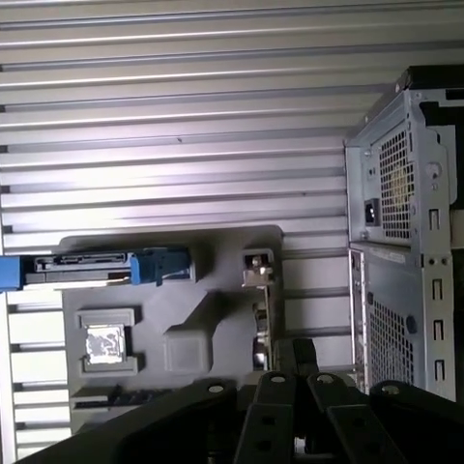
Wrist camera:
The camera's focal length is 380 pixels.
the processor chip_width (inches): 1.4
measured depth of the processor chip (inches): 14.2
